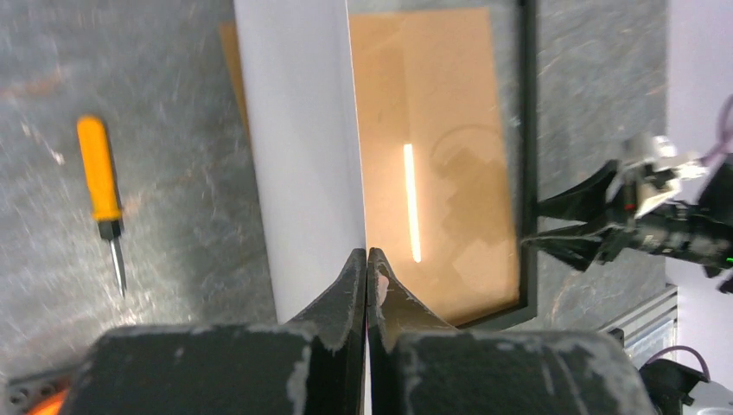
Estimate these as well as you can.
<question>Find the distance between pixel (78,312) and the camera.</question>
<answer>11.1 in</answer>
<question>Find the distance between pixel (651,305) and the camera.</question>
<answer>28.0 in</answer>
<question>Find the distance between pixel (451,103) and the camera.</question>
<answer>16.8 in</answer>
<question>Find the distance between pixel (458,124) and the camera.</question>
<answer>17.1 in</answer>
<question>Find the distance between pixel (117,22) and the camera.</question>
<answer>10.9 in</answer>
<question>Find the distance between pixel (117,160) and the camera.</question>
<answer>11.2 in</answer>
